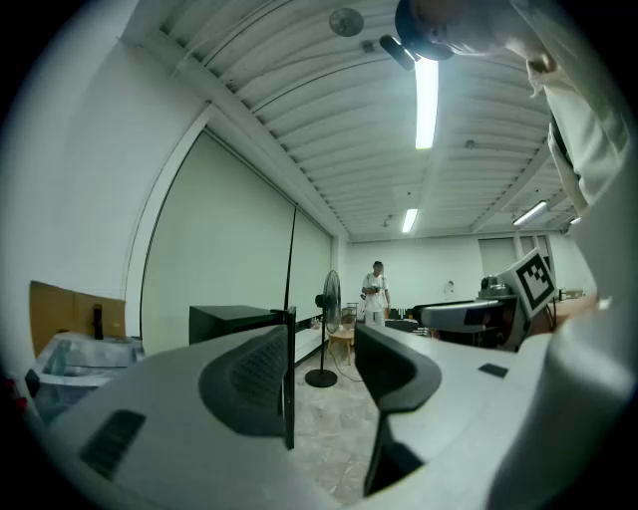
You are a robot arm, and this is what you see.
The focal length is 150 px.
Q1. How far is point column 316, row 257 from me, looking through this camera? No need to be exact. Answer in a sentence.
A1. The depth of point column 316, row 257 is 10 ft.

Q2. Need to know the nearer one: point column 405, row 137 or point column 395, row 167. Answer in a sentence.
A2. Of point column 405, row 137 and point column 395, row 167, the camera is closer to point column 405, row 137.

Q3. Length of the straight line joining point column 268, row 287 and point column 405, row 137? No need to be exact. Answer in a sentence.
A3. Between point column 268, row 287 and point column 405, row 137, the distance is 8 ft.

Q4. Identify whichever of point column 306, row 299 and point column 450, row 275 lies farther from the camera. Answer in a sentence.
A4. Of the pair point column 306, row 299 and point column 450, row 275, the one farther out is point column 450, row 275.

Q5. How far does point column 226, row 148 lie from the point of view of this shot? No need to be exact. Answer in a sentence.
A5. Along the camera's viewing axis, point column 226, row 148 is 4 ft out.

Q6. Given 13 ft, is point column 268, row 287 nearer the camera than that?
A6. Yep.

